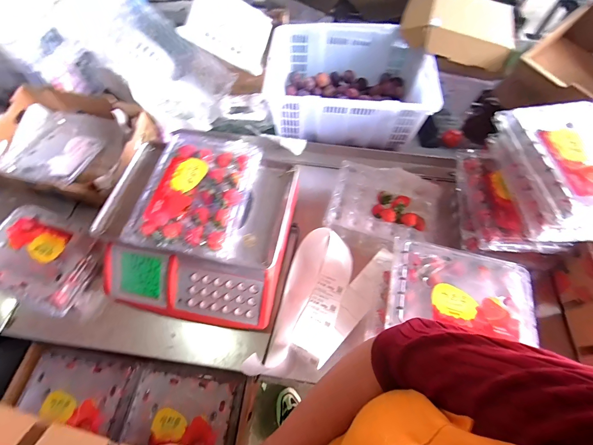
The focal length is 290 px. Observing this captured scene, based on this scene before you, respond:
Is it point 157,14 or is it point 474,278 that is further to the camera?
point 157,14

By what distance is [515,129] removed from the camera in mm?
504

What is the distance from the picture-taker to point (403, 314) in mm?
460

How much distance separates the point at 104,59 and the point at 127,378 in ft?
2.389

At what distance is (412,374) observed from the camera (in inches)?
10.67

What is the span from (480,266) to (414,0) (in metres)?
0.731

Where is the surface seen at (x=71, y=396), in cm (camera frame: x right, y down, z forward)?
(-46.6, 36.0, 59.0)

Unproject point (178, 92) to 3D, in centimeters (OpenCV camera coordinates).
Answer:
(-31.5, -34.6, 75.8)

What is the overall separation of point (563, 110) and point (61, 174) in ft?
3.284

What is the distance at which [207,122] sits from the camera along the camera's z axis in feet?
2.506

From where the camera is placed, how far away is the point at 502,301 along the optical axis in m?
0.476

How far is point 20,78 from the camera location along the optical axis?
2.192 feet

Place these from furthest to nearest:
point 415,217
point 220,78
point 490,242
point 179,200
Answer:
point 220,78 → point 415,217 → point 490,242 → point 179,200

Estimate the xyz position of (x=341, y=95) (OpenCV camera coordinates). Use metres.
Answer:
(0.117, -0.329, 0.738)

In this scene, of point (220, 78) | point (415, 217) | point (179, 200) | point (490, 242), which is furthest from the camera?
point (220, 78)

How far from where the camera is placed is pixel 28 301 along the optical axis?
0.523 metres

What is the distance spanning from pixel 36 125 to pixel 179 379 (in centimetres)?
70.7

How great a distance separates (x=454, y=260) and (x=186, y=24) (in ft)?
2.473

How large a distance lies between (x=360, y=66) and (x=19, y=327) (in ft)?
3.238

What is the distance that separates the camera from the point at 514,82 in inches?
25.20

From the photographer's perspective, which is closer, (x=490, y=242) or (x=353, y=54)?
(x=490, y=242)

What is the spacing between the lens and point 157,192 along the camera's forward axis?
47.8 centimetres

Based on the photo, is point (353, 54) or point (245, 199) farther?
point (353, 54)
